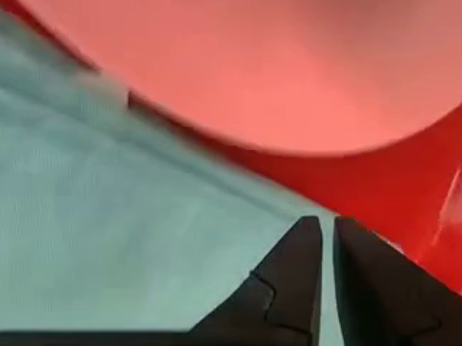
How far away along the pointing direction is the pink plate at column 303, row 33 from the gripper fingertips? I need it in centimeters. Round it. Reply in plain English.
It's 5 cm.
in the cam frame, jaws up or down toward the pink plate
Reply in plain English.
Up from the camera's view.
